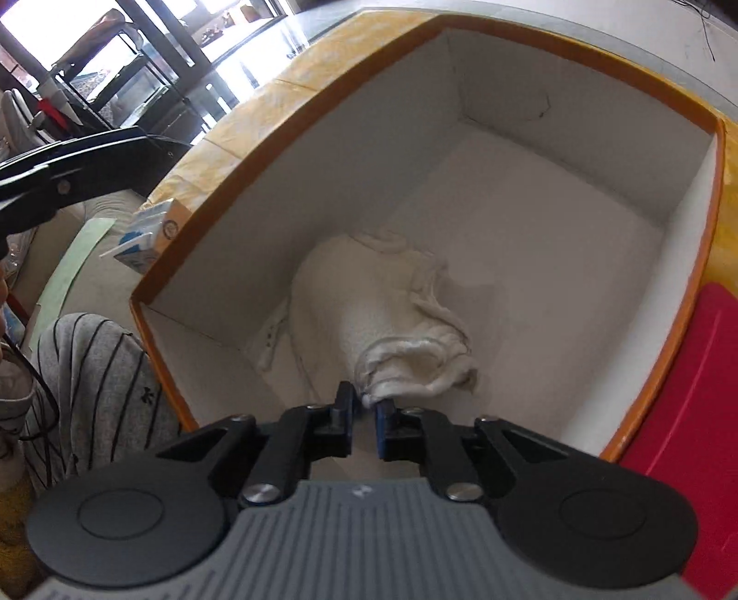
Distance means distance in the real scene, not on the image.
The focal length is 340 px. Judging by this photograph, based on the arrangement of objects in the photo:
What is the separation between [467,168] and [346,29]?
421 millimetres

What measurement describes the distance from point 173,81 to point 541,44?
2.30 metres

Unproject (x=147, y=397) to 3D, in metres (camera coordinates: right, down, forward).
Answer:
(-0.183, 0.073, 0.245)

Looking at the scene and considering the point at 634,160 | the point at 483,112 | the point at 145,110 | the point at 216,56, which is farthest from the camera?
the point at 216,56

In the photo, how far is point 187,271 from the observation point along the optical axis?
0.572 feet

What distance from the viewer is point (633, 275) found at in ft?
0.58

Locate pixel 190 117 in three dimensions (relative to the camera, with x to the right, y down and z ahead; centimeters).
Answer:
(-97.8, -109.2, 154.5)

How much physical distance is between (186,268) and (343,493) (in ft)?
0.53

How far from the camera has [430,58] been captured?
0.629 ft

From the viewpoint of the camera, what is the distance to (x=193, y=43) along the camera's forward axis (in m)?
1.49

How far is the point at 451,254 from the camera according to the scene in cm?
22.7

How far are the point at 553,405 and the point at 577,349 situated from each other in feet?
0.12

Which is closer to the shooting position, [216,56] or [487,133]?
[487,133]

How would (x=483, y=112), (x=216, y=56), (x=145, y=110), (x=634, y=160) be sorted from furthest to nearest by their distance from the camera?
(x=216, y=56) > (x=145, y=110) > (x=483, y=112) > (x=634, y=160)

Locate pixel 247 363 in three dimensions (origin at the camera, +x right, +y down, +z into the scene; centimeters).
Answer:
(-8.2, 3.7, 23.4)

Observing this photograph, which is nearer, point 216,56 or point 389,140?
point 389,140

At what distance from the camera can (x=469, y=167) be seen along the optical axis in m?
0.25

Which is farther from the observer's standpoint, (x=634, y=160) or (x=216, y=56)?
(x=216, y=56)

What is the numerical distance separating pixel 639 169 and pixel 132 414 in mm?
421

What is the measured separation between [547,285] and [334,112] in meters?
0.17

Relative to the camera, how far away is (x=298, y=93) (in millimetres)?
382

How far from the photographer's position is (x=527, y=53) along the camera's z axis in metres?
0.16

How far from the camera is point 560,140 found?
0.20 m
